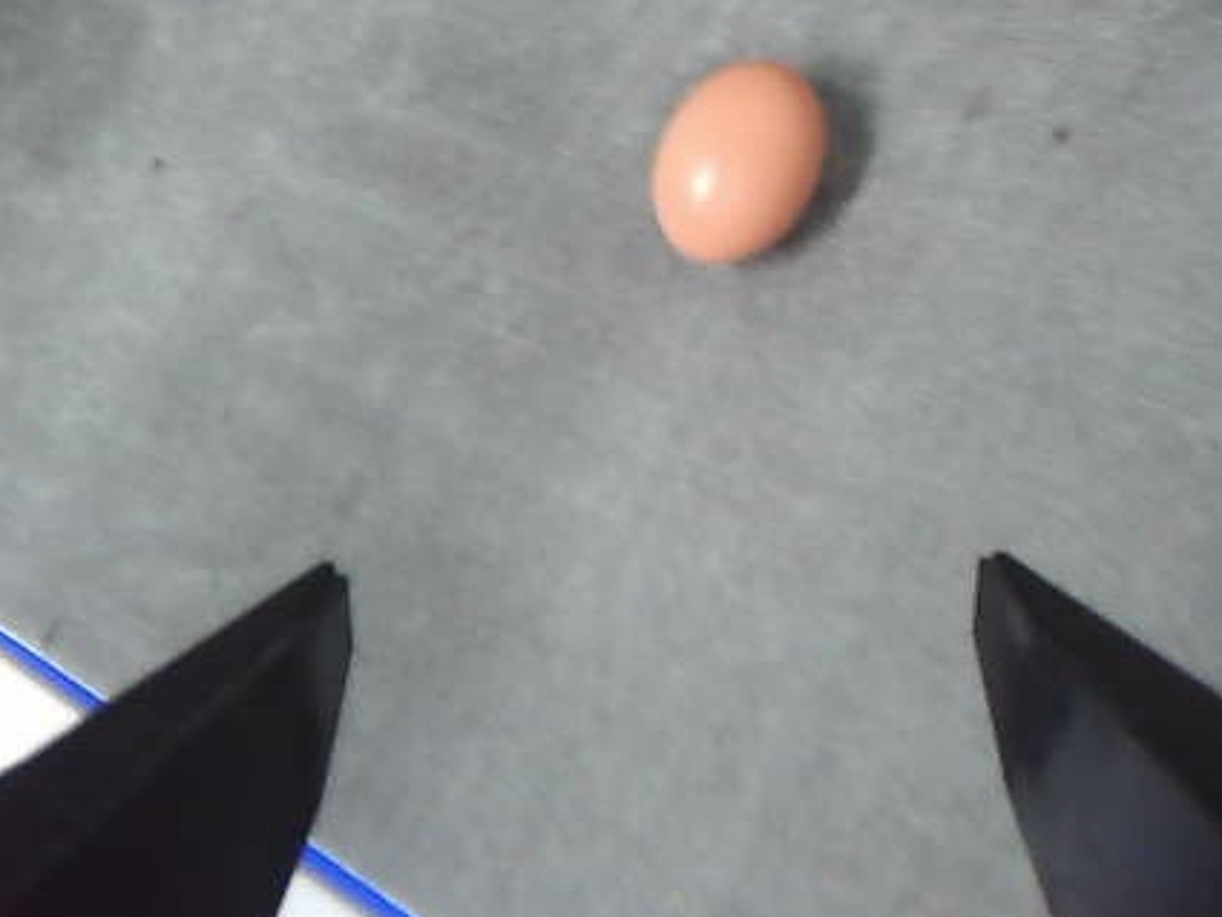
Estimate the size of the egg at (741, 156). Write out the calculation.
Physical size ≈ 5.9 cm
Edge pixels: (690, 259), (786, 66)
Size in pixels = sqrt((786 - 690)^2 + (259 - 66)^2) = 216 px
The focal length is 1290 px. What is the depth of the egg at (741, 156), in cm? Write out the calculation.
Distance = focal length * physical size / size in pixels = 1290 * 5.9 / 216 = 35.2 cm
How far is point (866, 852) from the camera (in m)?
0.305
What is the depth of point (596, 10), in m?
0.419
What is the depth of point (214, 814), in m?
0.092
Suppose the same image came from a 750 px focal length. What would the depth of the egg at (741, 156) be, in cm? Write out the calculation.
Distance = focal length * physical size / size in pixels = 750 * 5.9 / 216 = 20.5 cm
